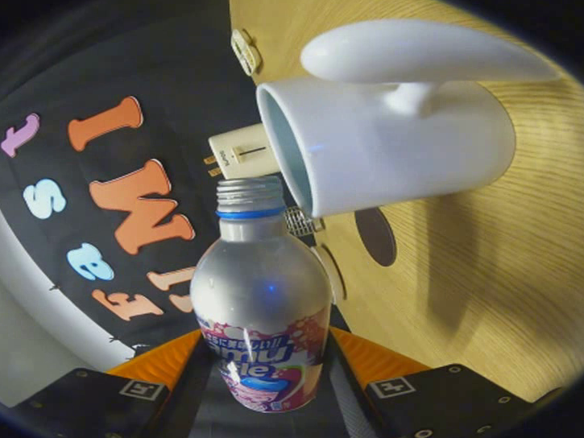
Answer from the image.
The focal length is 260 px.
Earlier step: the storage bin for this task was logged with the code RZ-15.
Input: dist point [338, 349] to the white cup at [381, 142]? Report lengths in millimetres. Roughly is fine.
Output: 106
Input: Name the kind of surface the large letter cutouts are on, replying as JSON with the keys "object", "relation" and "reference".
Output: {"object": "letter cutouts", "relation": "on", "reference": "black surface"}
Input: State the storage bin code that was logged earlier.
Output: The storage bin code logged earlier was RZ-15.
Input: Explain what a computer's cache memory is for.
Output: Cache memory keeps frequently used data close to the processor so it can be reached faster.
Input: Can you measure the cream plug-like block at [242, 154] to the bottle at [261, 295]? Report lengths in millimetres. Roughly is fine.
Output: 432
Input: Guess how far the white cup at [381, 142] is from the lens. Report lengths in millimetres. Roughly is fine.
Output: 73
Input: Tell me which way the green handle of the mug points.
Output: The mug's handle is white, not green.
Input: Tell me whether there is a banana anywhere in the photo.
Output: No, there is no banana in view.
